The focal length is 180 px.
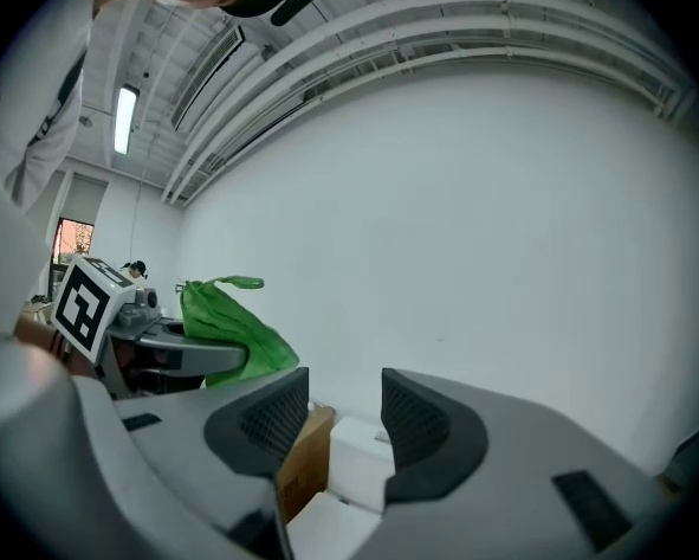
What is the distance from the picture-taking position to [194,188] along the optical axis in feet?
7.13

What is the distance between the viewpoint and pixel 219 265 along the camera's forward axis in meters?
1.42

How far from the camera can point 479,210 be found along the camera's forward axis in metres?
0.57

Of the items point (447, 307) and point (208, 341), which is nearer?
point (208, 341)

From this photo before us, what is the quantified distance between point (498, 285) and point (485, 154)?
0.55 meters

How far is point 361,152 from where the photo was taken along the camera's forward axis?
84.1cm

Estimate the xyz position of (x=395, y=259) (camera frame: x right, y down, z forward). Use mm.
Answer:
(184, -80, 697)

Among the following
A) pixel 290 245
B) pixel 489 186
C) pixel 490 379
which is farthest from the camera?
pixel 290 245

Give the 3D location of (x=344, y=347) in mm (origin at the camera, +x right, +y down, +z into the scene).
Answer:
(-20, 295, 753)

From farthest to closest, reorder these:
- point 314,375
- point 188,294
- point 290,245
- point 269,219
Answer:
point 269,219 > point 290,245 > point 314,375 > point 188,294

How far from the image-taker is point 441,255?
61.8cm

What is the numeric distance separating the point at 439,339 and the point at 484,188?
0.60 metres

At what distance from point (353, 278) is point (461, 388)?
0.71 meters

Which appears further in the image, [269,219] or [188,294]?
[269,219]

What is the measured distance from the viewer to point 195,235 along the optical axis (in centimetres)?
192.7

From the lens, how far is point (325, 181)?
925mm

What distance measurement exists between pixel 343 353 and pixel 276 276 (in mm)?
597

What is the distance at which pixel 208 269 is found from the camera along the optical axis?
1.55 metres

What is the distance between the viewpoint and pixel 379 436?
470 millimetres

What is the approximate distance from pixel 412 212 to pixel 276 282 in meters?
0.82

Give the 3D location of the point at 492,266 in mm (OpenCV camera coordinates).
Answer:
(500, -44, 531)

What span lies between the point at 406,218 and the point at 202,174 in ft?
8.85

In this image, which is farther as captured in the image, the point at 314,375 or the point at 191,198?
the point at 191,198
